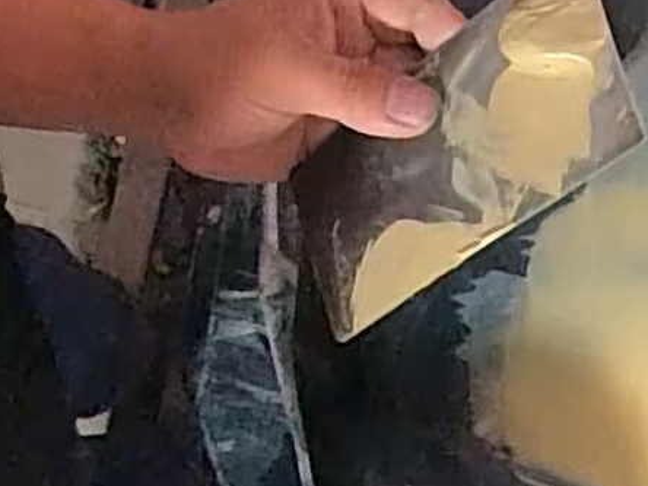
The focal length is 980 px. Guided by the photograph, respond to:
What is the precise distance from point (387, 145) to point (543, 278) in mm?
71

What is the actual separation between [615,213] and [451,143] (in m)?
0.058

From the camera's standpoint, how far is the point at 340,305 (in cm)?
35.0

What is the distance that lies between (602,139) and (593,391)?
0.082 m

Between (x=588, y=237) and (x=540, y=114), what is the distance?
0.150 ft

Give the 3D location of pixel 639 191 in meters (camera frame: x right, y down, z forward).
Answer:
(0.101, -0.016, 0.309)

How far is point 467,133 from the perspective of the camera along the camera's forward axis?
32.0cm

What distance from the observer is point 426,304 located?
13.73 inches

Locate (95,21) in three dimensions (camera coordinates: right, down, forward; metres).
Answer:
(-0.085, -0.083, 0.368)

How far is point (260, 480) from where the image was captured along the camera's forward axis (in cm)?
63.3

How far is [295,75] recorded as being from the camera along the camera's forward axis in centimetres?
33.6

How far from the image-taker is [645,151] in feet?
1.011

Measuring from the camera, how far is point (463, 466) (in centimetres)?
33.4

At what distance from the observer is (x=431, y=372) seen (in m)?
0.346

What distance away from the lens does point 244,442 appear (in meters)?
0.648

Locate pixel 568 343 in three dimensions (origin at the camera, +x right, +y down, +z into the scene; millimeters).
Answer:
(80, 33, 319)
